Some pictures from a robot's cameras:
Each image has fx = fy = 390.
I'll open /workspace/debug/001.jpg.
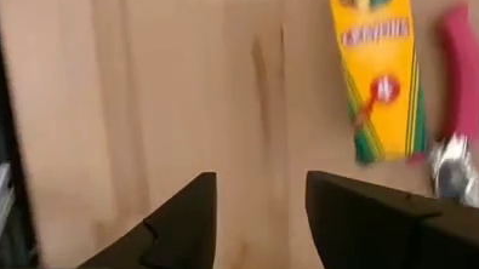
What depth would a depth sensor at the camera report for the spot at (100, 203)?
Around 270mm.
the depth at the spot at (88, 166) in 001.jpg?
Around 265mm.
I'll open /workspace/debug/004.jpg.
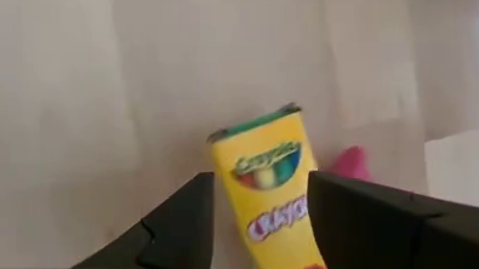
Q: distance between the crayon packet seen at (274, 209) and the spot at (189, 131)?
Around 48mm.
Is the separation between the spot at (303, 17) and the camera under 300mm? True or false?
True.
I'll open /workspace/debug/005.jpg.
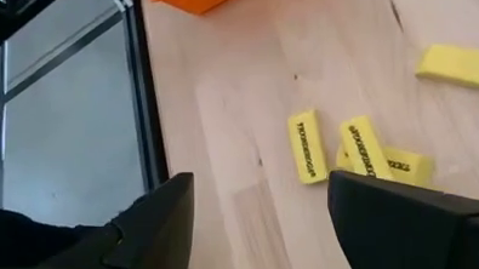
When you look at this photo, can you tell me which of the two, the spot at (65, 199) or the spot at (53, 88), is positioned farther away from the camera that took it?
The spot at (53, 88).
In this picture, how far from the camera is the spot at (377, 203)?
Around 81mm.
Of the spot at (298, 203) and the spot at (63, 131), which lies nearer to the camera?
The spot at (298, 203).
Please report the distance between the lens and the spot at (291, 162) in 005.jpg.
Around 309mm.
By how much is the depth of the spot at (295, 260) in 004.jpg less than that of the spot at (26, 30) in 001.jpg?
104mm.
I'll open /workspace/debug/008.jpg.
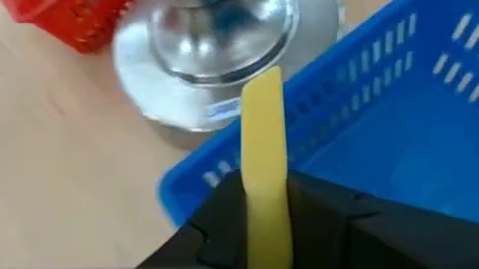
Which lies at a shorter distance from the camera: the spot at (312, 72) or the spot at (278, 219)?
The spot at (278, 219).
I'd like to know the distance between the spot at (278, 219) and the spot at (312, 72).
Around 85mm.
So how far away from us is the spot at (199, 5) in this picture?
Around 168mm.
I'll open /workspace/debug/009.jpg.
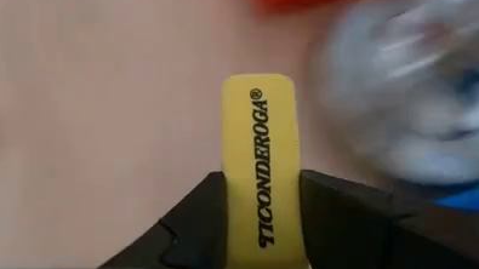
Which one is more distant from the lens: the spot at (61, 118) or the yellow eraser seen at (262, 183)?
The spot at (61, 118).
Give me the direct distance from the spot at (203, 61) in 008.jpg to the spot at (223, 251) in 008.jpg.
Around 140mm.
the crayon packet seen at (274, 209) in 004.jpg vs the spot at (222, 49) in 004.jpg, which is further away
The spot at (222, 49) in 004.jpg.
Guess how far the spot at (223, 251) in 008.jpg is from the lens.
Around 64mm.
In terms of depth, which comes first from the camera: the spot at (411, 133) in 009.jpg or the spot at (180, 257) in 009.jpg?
The spot at (180, 257) in 009.jpg.
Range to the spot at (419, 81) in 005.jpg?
Around 275mm.
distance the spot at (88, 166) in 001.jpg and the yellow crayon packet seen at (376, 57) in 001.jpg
Around 193mm.
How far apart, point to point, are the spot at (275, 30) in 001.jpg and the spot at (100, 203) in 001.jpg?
Around 165mm.
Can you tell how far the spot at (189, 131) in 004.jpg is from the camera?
Around 162mm.
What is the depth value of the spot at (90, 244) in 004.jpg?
Around 151mm.
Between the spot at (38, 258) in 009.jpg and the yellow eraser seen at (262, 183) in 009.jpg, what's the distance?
Around 129mm.
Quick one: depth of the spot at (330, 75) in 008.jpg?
Around 168mm.
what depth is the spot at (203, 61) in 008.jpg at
Around 192mm.
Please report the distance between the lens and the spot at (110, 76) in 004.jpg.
Around 151mm.
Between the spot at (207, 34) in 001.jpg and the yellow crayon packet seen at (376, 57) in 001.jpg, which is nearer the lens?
The yellow crayon packet seen at (376, 57) in 001.jpg.
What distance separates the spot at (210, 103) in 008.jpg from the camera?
Around 191mm.
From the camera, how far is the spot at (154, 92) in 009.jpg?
Around 212mm.
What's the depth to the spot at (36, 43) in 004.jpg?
Around 142mm.
